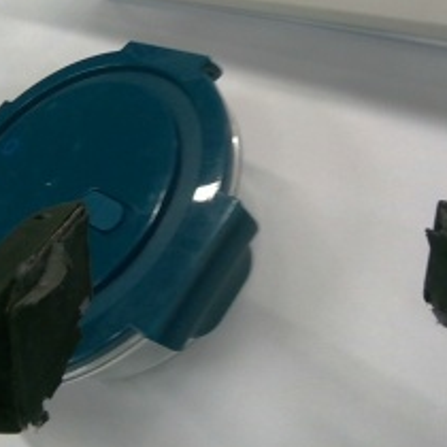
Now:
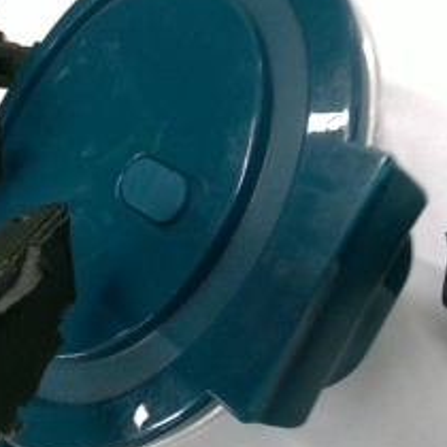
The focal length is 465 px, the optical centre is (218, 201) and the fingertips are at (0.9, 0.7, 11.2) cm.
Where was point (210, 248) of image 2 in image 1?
[133, 246]
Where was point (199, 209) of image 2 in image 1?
[130, 224]
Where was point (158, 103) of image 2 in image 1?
[104, 156]
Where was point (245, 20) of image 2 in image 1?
[166, 115]
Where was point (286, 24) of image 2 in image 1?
[189, 121]
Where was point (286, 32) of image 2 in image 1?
[188, 126]
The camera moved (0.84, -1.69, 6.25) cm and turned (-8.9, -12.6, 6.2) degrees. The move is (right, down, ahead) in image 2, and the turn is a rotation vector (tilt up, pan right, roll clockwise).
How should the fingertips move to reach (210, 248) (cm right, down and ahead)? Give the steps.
In image 1: (133, 246)
Lens distortion: small
Without the rotation = (133, 246) rotated by (8.9, 12.6, -6.2) degrees = (238, 177)
Parallax in y = 177 − 248 = -71 px
Pixels from centre = 177 − 201 = -24 px
Depth = (focal length × move down − pixels from centre × move ahead) ÷ parallax = (465 × (-1.69) − (-24) × 6.25) ÷ (-71) = (-785.85 − (-150)) ÷ (-71) = -635.85 ÷ (-71) = 9.0 cm
Right of the camera = (x − centre x) × depth ÷ focal length = (210 − 218) × 9.0 ÷ 465 = -0.2 cm
Down from the camera = (y − centre y) × depth ÷ focal length = (248 − 201) × 9.0 ÷ 465 = 0.9 cm
From the fingertips = (right, down, depth) − fingertips = (-0.2, 0.9, 9.0) − (0.9, 0.7, 11.2) = (-1.1, 0.2, -2.2) cm
Between the fingers? yes
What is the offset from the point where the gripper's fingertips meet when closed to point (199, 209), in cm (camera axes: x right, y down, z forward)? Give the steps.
In image 1: (130, 224)
Lens distortion: small
Without the rotation = (130, 224) rotated by (8.9, 12.6, -6.2) degrees = (232, 155)
Parallax in y = 155 − 209 = -54 px
Pixels from centre = 155 − 201 = -46 px
Depth = (focal length × move down − pixels from centre × move ahead) ÷ parallax = (465 × (-1.69) − (-46) × 6.25) ÷ (-54) = (-785.85 − (-287.5)) ÷ (-54) = -498.35 ÷ (-54) = 9.2 cm
Right of the camera = (x − centre x) × depth ÷ focal length = (199 − 218) × 9.2 ÷ 465 = -0.4 cm
Down from the camera = (y − centre y) × depth ÷ focal length = (209 − 201) × 9.2 ÷ 465 = 0.2 cm
From the fingertips = (right, down, depth) − fingertips = (-0.4, 0.2, 9.2) − (0.9, 0.7, 11.2) = (-1.3, -0.5, -2.0) cm
Between the fingers? maybe
